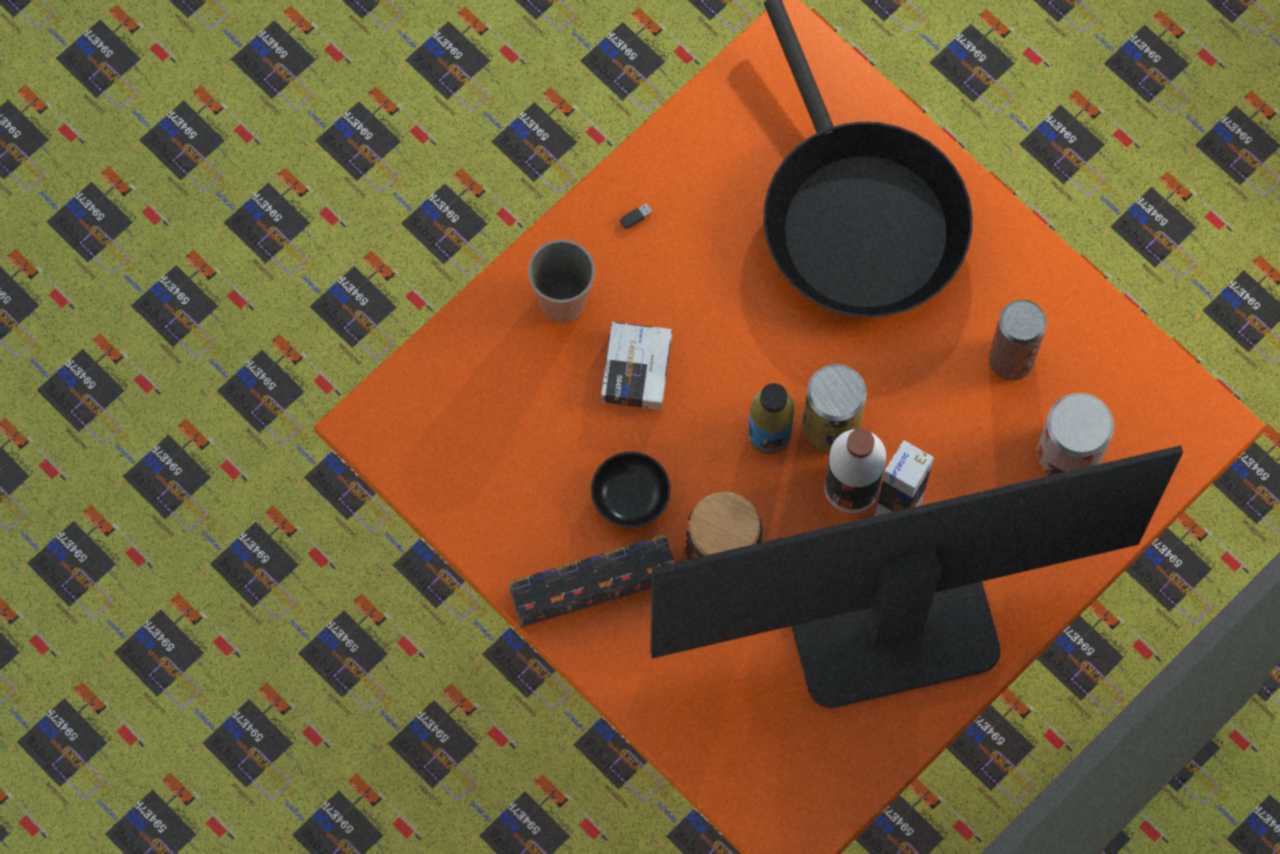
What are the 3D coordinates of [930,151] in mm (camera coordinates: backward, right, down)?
(-4245, 335, -317)

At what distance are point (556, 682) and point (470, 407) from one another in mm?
841

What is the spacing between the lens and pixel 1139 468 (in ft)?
12.29

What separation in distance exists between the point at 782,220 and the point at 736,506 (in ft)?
1.26

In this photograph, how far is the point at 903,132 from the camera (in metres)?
4.25

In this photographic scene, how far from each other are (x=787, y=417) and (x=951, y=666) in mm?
331

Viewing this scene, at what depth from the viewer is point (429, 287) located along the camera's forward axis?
5114 millimetres

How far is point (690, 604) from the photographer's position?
382.9 cm

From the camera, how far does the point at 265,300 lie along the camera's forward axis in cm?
510.7

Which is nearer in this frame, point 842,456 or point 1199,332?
point 842,456

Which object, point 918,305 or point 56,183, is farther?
point 56,183

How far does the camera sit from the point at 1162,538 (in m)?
5.01

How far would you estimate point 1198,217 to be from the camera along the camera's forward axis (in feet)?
16.89

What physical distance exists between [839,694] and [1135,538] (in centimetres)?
36.9

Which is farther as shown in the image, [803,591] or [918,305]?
[918,305]

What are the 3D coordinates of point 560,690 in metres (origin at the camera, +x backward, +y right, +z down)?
(-4.938, -0.107, 0.353)

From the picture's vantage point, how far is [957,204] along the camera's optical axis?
423.6 cm

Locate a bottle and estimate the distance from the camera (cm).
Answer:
(855,470), 402.6 cm
